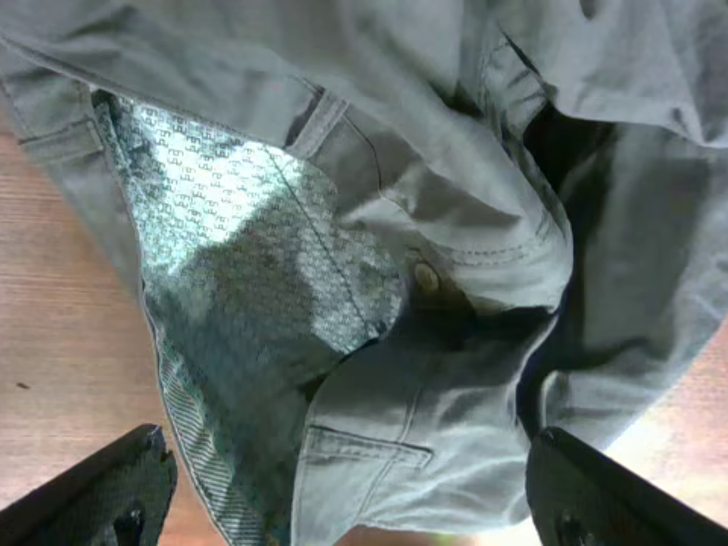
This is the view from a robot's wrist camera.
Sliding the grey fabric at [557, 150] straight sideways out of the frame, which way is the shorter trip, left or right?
Right
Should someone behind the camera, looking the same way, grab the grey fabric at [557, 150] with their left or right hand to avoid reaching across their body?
Right
